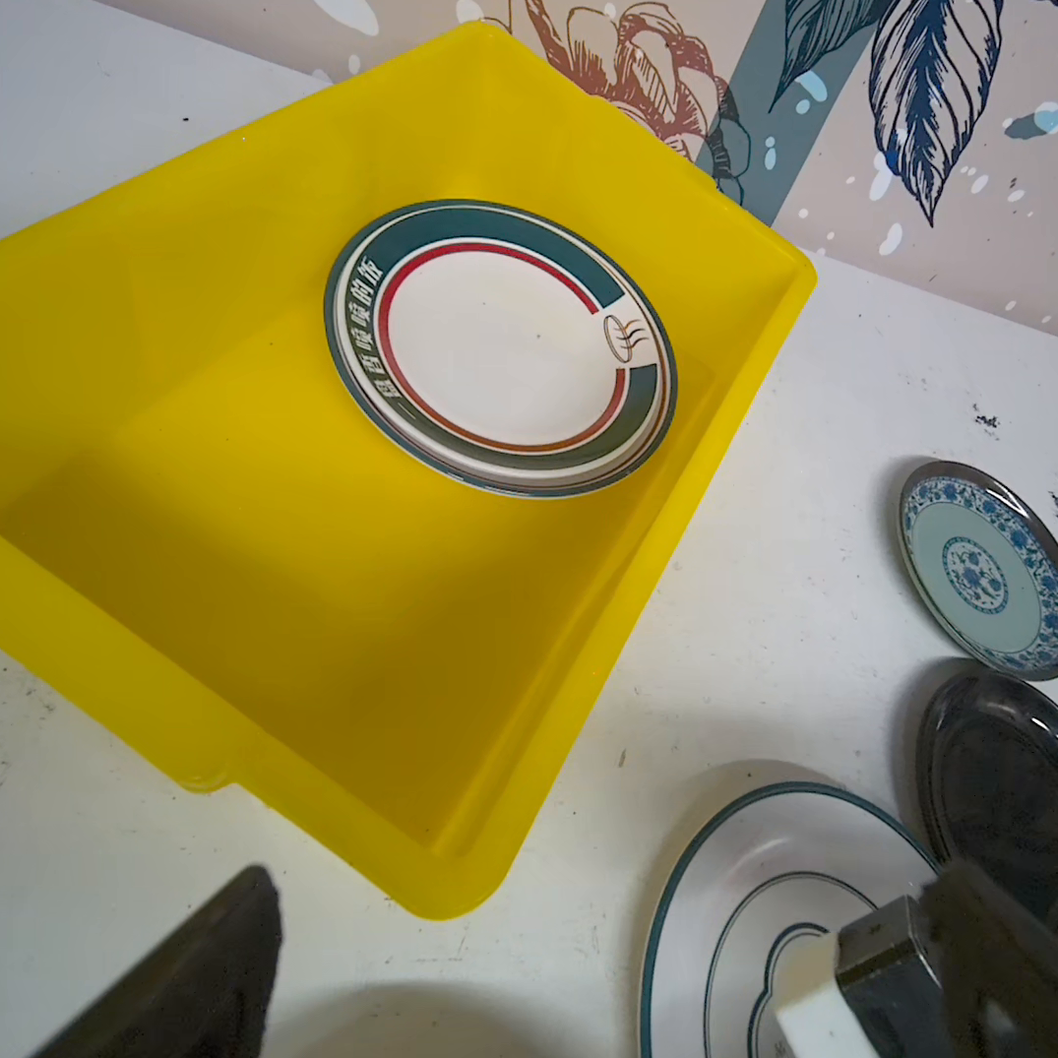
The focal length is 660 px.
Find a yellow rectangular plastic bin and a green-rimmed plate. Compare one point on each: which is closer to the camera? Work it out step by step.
Yellow rectangular plastic bin: pixel (345, 632), depth ≈ 29.2 cm
Green-rimmed plate: pixel (497, 341), depth ≈ 38.1 cm
Depths: 29.2 < 38.1
Answer: yellow rectangular plastic bin
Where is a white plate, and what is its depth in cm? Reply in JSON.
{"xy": [798, 857], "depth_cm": 31.0}
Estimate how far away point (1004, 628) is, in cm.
44.0
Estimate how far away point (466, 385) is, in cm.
35.9
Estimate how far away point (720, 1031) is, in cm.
26.7
